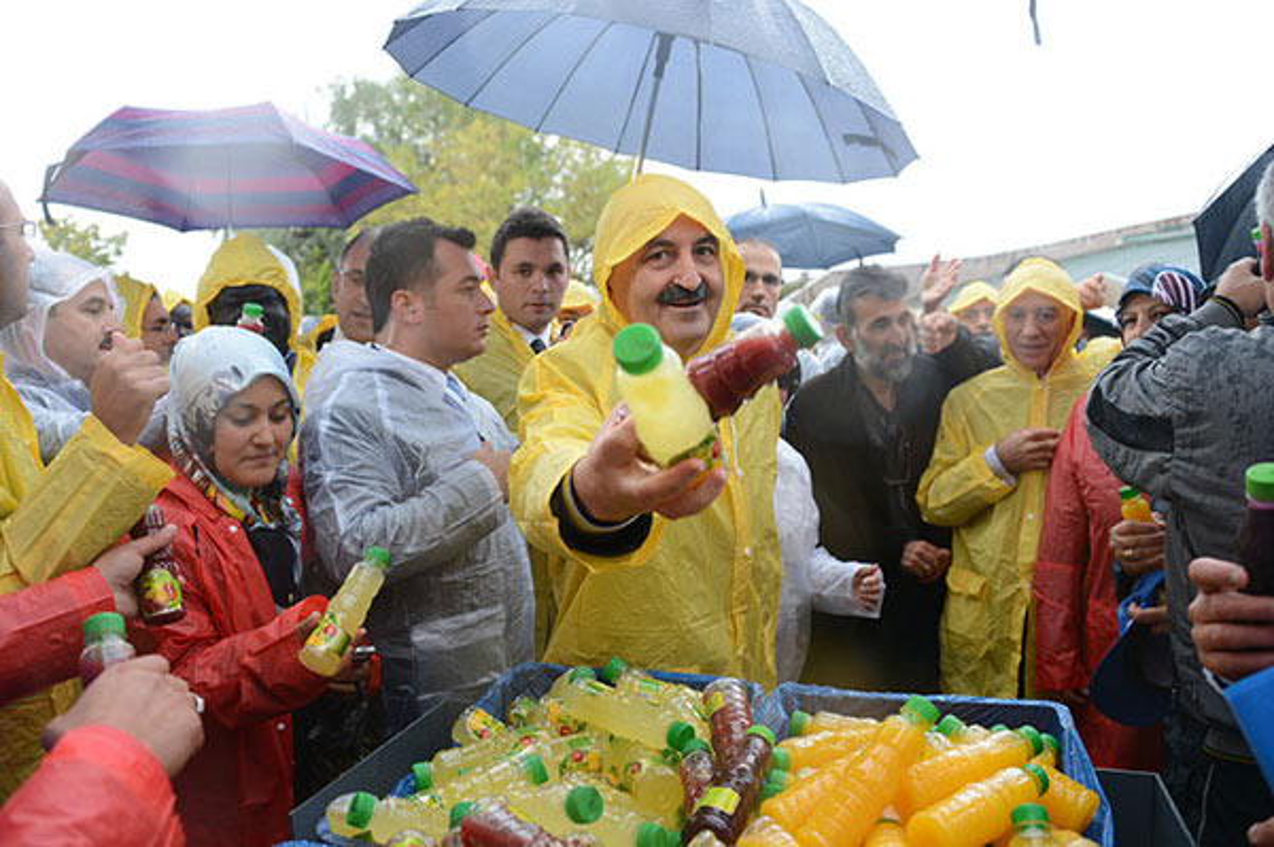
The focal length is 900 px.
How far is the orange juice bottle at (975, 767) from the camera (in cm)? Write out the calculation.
Endpoints: (893, 801), (1040, 735)
Real size ~ 35.7 cm
Size in the image = sqrt((1040 - 893)**2 + (801 - 735)**2) = 161 px
Depth = focal length * real size / size in the image = 900 * 35.7 / 161 = 199.6 cm
